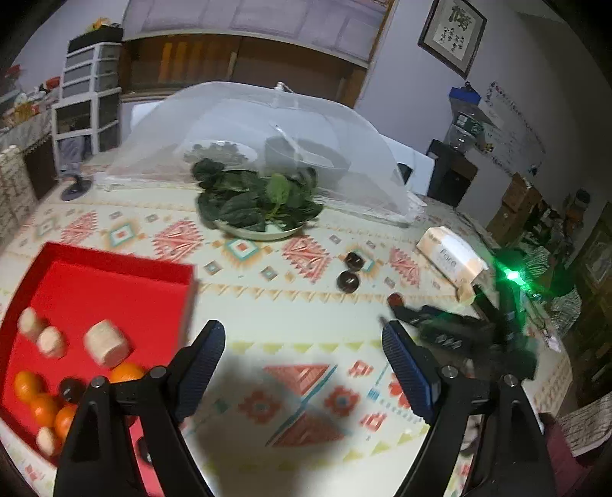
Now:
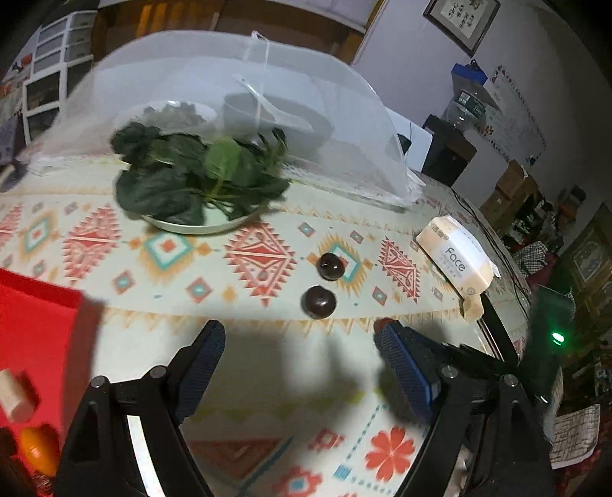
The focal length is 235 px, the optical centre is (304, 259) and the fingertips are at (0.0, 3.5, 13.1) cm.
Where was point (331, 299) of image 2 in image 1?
[356, 279]
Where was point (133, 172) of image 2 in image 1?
[206, 196]
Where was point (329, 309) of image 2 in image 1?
[355, 285]
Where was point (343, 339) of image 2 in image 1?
[366, 305]
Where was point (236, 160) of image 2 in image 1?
[288, 190]
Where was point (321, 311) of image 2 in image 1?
[350, 285]
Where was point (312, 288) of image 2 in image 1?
[343, 273]
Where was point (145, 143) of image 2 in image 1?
[220, 175]
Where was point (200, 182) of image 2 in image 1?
[263, 204]
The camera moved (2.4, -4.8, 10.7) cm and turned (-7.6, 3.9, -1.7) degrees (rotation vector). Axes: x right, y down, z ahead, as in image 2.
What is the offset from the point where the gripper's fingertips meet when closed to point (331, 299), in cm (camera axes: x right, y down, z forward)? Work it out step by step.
In image 1: (356, 279)
Lens distortion: small
With the camera's turn undone = (356, 279) rotated by (7.6, -3.9, 1.7) degrees = (339, 249)
Parallax in y = 249 − 299 = -50 px
Pixels from centre = 249 − 259 = -10 px
Depth = (focal length × move down − pixels from centre × move ahead) / parallax = (235 × (-4.8) − (-10) × 10.7) / (-50) = (-1128 − (-107)) / (-50) = -1021 / (-50) = 20.4 cm
Right of the camera = (x − centre x) × depth / focal length = (331 − 304) × 20.4 / 235 = 2.3 cm
Down from the camera = (y − centre y) × depth / focal length = (299 − 259) × 20.4 / 235 = 3.5 cm
From the fingertips = (right, down, depth) − fingertips = (2.3, 3.5, 20.4) − (0.0, 3.5, 13.1) = (2.3, 0.0, 7.3) cm
Is that point where the fingertips would close? no
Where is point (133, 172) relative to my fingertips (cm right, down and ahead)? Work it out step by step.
In image 1: (206, 196)
Lens distortion: too large to triangulate
Depth ≈ 19.3 cm
Right of the camera ≈ -18.5 cm
Down from the camera ≈ -9.3 cm
From the fingertips = (right, down, depth) − fingertips = (-18.5, -9.3, 19.3) − (0.0, 3.5, 13.1) = (-18.5, -12.8, 6.2) cm
Is that point where the fingertips would close? no
